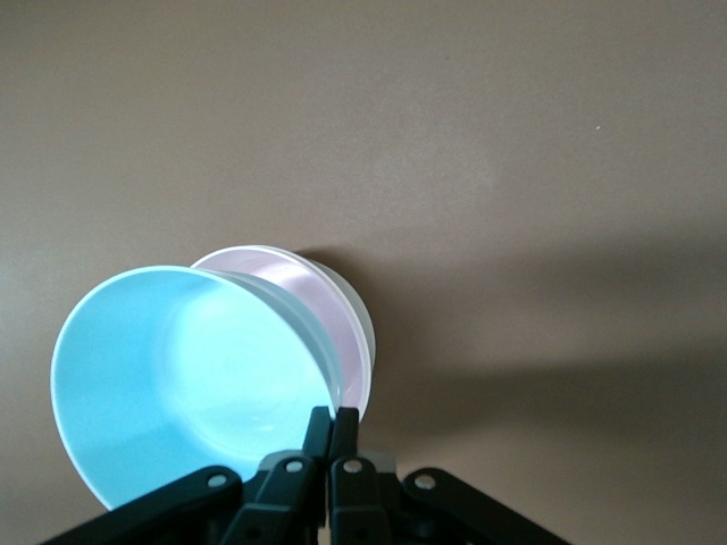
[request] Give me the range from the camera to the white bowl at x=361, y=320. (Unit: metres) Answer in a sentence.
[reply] The range from the camera to the white bowl at x=361, y=320 is 0.234m.
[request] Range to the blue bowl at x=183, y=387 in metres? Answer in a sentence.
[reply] From the lens, the blue bowl at x=183, y=387 is about 0.201m away.
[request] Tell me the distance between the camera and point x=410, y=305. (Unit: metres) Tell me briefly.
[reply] The image puts point x=410, y=305 at a depth of 0.239m.
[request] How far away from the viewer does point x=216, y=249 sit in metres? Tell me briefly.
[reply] Point x=216, y=249 is at a depth of 0.271m.
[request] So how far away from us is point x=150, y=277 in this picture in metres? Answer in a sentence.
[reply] As far as I can tell, point x=150, y=277 is 0.165m from the camera.
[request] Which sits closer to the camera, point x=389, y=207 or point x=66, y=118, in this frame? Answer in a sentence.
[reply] Of point x=389, y=207 and point x=66, y=118, the one in front from the camera's view is point x=389, y=207.
